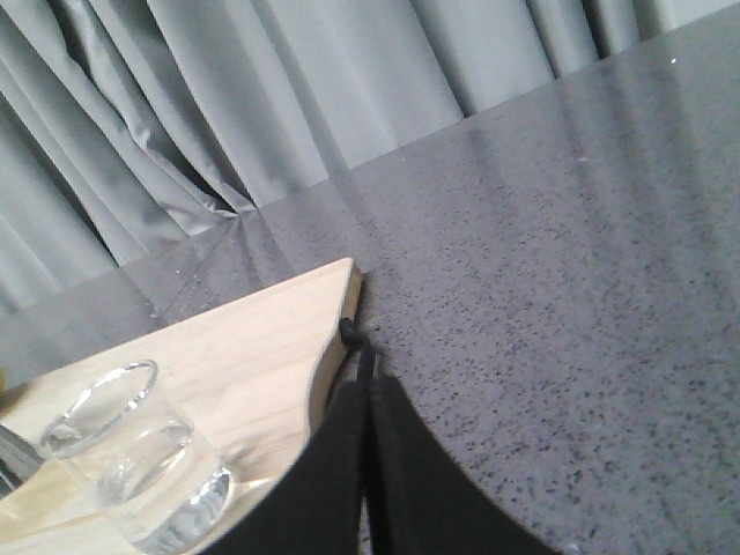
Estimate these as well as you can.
<question>how far away is the surface at 241,390 from the camera in this shot
Answer in m. Leave out the unit.</question>
<answer>0.302</answer>
<question>Does the surface at 2,421 appear closer to the camera than the surface at 337,72 in this picture? True or false?</question>
<answer>true</answer>
<question>From where the camera stands, is the surface at 620,473 or the surface at 482,517 closer?</question>
<answer>surface at 482,517</answer>
<question>What's the distance to the surface at 58,459 from the camera position (m)? Leave out the unit.</question>
<answer>0.197</answer>
<question>From where this photo was taken, how far away is the surface at 140,346 (m)? Leave out the unit.</question>
<answer>0.432</answer>
<question>If you measured straight from the surface at 58,459 to the surface at 620,473 with a ruler, what would you get (m)? Leave out the unit.</question>
<answer>0.188</answer>
<question>Measure the surface at 2,421 to the surface at 482,517, straight line. Answer in m. Leave out the unit.</question>
<answer>0.467</answer>
<question>Next, the distance between the surface at 241,390 and the surface at 337,72. Answer in m. Leave out the unit.</question>
<answer>0.489</answer>
